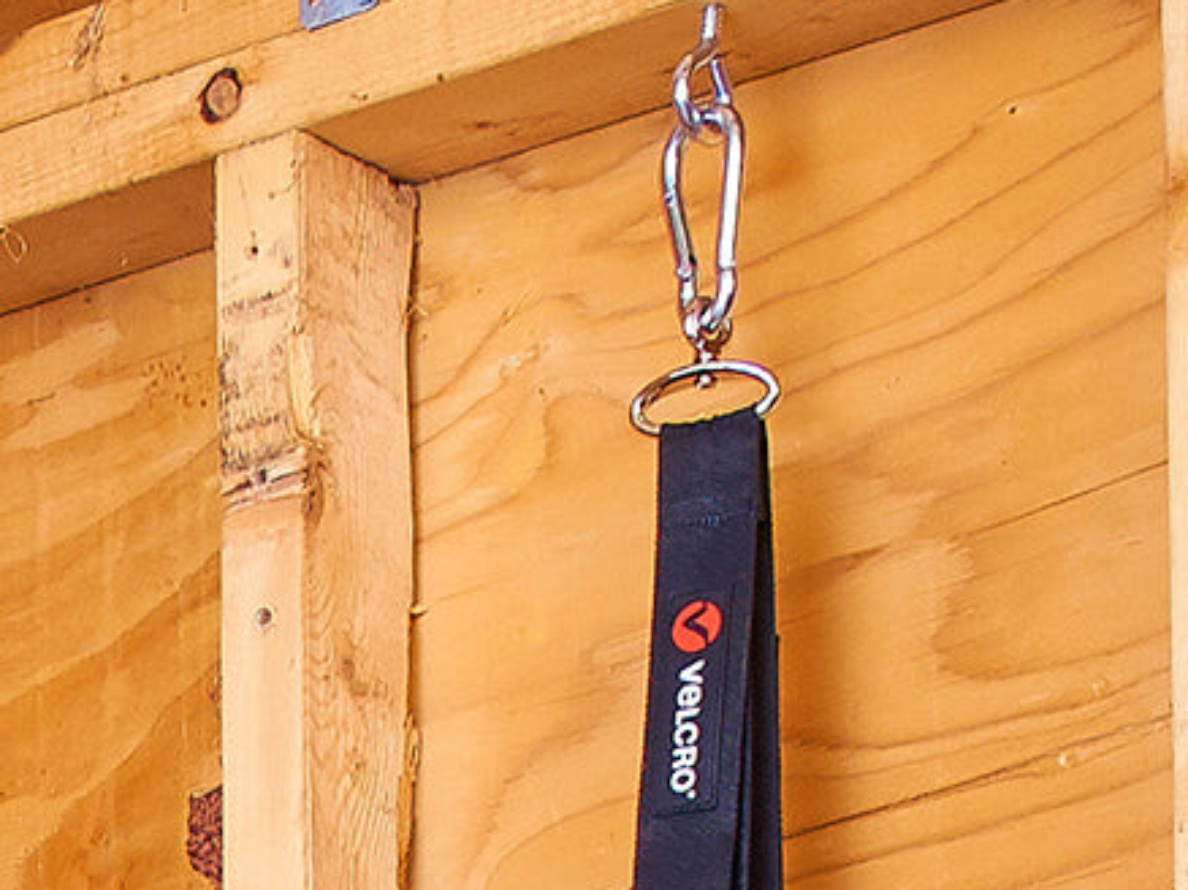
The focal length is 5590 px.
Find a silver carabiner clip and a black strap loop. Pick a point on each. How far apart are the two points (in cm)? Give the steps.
Silver carabiner clip: pixel (682, 240), depth ≈ 197.5 cm
Black strap loop: pixel (711, 736), depth ≈ 193.6 cm
Difference in the image plane ≈ 17.9 cm
Depth difference = 197.5 - 193.6 = 3.9 cm
Total distance = √(difference in the image plane² + depth difference²) = √(17.9² + 3.9²) = 18.3 cm
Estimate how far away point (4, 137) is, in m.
2.169
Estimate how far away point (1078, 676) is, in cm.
200.7
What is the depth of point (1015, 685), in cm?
202.0
